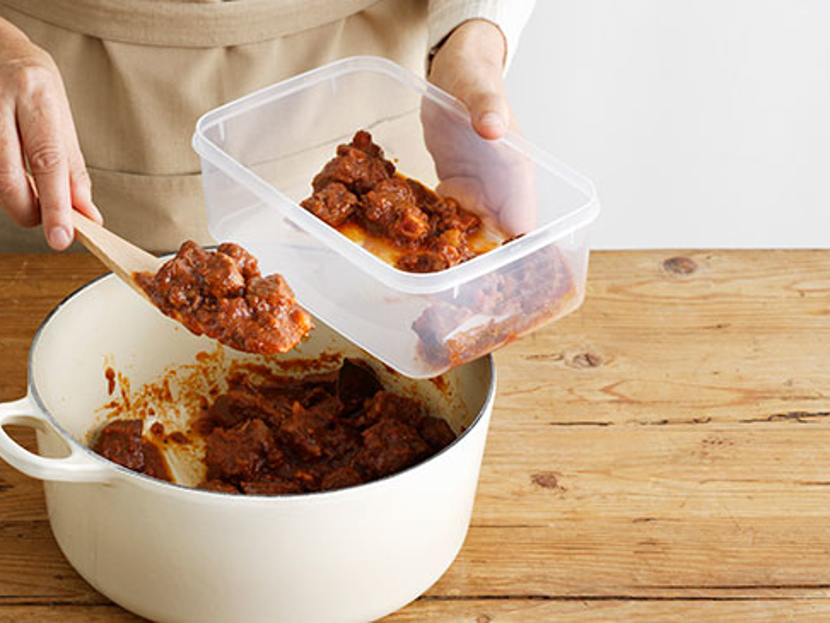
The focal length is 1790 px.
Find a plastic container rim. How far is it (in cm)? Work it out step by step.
Position in the image: (359, 251)
Endpoints: (198, 122), (588, 224)
Size in pixels = sqrt((588 - 198)**2 + (224 - 122)**2) = 403 px
Real size ~ 19.2 cm
Depth = focal length * real size / size in pixels = 1790 * 19.2 / 403 = 85.3 cm
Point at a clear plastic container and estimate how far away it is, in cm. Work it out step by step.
Position in the image: (356, 279)
Endpoints: (198, 125), (581, 296)
Size in pixels = sqrt((581 - 198)**2 + (296 - 125)**2) = 419 px
Real size ~ 21.5 cm
Depth = focal length * real size / size in pixels = 1790 * 21.5 / 419 = 91.8 cm
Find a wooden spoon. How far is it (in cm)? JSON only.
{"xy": [84, 227], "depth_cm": 93.0}
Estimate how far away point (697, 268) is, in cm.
113.5
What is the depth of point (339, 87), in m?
1.007
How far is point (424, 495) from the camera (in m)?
0.821
